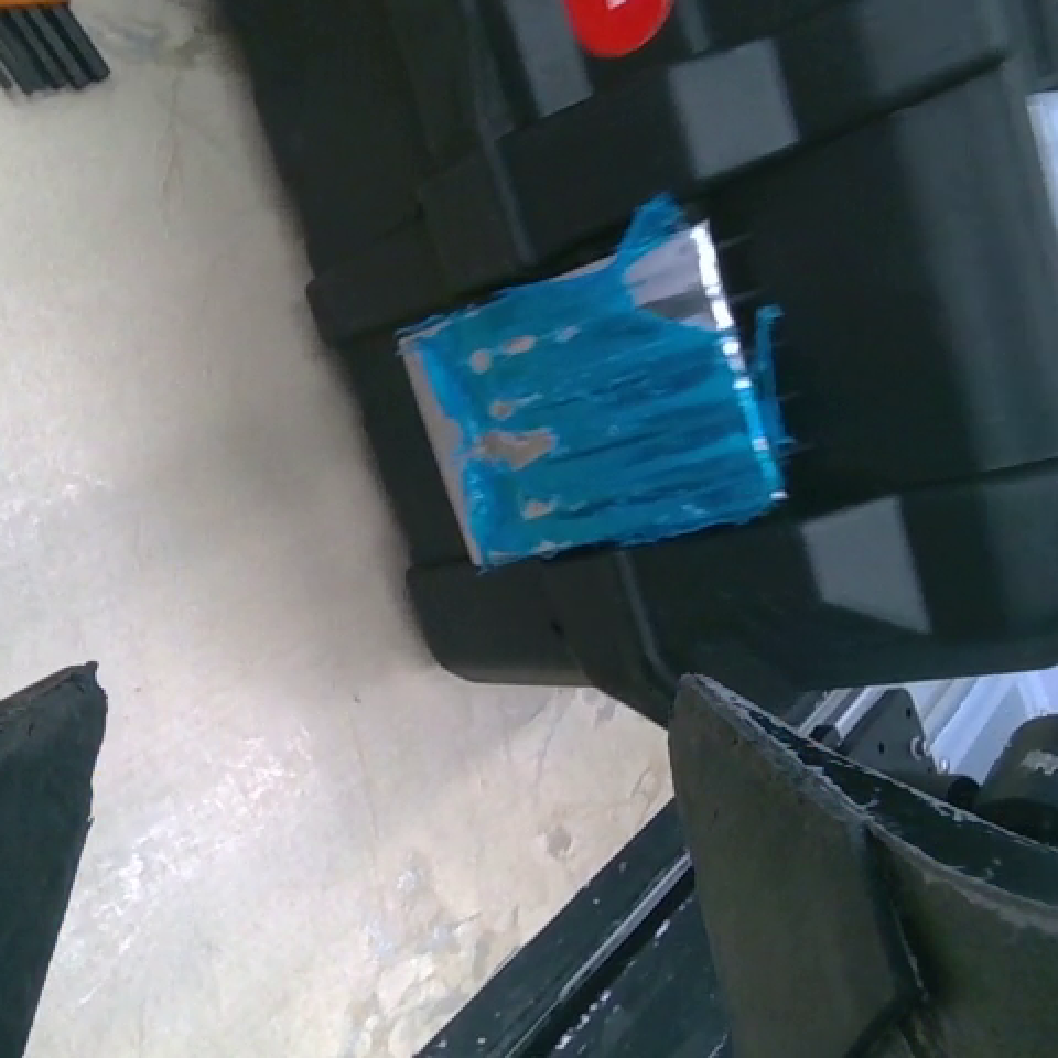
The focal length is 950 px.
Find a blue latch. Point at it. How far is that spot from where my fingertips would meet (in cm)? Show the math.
Where the fingertips would meet: at (386, 693), depth ≈ 14.8 cm
Blue latch: at (594, 422), depth ≈ 23.3 cm
Ahead = object depth - fingertip depth = 23.3 - 14.8 = 8.5 cm
Right of the fingertips ≈ 4.6 cm
Down from the fingertips ≈ -5.3 cm
Distance = √(ahead² + right² + down²) = √(8.5² + 4.6² + (-5.3)²) = 11.0 cm
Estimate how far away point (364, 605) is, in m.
0.34
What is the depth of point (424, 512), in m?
0.32
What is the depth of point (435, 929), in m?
0.34
